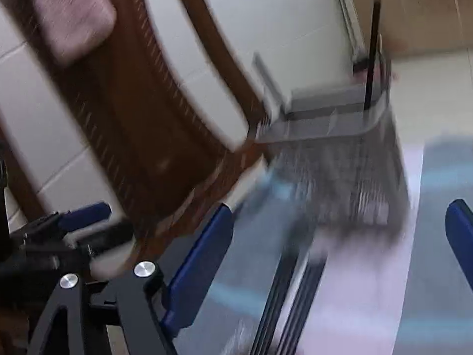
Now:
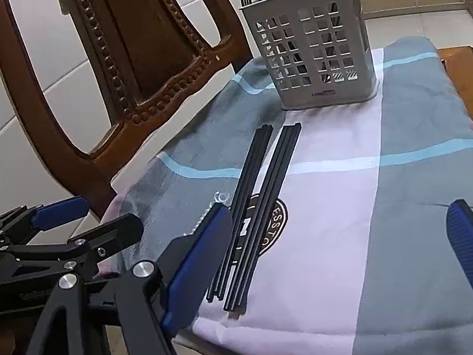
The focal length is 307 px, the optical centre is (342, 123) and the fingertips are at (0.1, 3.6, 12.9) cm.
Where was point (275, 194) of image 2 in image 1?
[295, 342]
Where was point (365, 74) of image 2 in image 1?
[398, 207]
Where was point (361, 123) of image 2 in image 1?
[388, 269]
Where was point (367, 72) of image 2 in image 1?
[398, 209]
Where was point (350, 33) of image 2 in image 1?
[380, 172]
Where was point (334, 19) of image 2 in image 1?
[363, 159]
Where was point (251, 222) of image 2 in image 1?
out of view
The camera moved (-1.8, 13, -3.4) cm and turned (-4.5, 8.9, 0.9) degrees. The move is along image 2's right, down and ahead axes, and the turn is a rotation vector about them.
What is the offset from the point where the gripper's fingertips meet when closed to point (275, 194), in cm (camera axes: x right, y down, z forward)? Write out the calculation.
Same point in image 1: (295, 342)
Lens distortion: too large to triangulate
Depth by eye ~ 28.0 cm
Right of the camera ~ -6.3 cm
Down from the camera ~ 6.7 cm
Offset = (right, down, depth) - fingertips = (-6.3, 6.7, 28.0) - (0.1, 3.6, 12.9) = (-6.4, 3.1, 15.1) cm
Between the fingers? no
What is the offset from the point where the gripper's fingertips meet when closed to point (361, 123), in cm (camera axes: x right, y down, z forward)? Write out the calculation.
Same point in image 1: (388, 269)
Lens distortion: too large to triangulate
Depth by eye ~ 34.3 cm
Right of the camera = (x - centre x) * depth / focal length = (361 - 342) * 34.3 / 307 = 2.1 cm
Down from the camera = (y - centre y) * depth / focal length = (123 - 123) * 34.3 / 307 = 0.0 cm
Offset = (right, down, depth) - fingertips = (2.1, 0.0, 34.3) - (0.1, 3.6, 12.9) = (2.0, -3.6, 21.4) cm
Between the fingers? no
